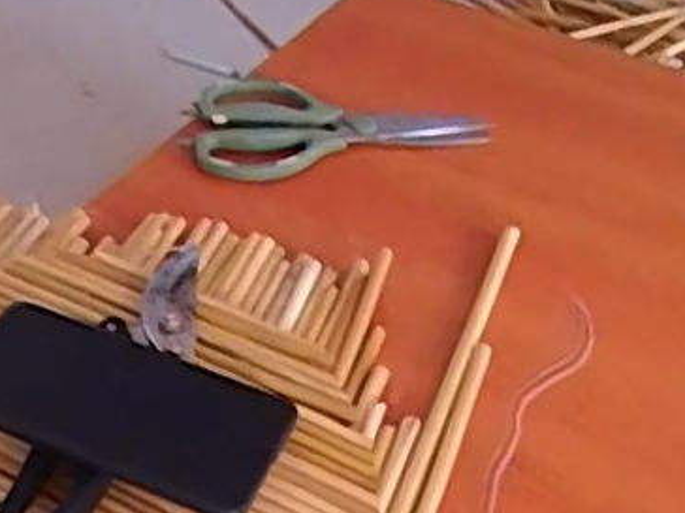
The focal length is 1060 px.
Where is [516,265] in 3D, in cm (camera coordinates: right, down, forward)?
(10.7, 0.6, 65.5)

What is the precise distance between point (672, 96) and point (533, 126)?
0.362ft

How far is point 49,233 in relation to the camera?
650 mm

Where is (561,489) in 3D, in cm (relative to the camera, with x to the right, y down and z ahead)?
(11.0, 11.7, 53.7)

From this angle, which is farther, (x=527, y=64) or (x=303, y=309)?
(x=527, y=64)

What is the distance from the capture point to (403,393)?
57.9 cm

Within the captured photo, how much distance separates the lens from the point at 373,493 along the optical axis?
52.3 centimetres

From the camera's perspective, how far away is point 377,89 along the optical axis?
2.903 ft

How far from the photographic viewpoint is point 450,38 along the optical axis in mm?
913

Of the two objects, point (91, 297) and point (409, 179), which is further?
point (409, 179)

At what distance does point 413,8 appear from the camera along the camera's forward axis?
919 mm

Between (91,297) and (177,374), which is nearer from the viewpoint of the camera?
(177,374)

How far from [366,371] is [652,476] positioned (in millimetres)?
157

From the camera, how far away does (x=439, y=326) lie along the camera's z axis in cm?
61.9

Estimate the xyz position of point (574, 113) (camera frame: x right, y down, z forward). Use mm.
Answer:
(168, -103, 774)

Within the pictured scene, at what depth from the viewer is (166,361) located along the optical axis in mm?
536

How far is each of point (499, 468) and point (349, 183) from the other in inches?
9.58

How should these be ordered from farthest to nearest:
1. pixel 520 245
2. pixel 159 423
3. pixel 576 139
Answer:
pixel 576 139 → pixel 520 245 → pixel 159 423

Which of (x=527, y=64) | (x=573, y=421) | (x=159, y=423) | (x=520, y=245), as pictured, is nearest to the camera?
(x=159, y=423)

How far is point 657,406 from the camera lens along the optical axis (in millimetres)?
574

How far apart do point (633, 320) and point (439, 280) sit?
11.5 centimetres

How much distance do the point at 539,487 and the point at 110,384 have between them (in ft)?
0.728

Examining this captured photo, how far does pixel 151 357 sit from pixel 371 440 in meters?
0.122
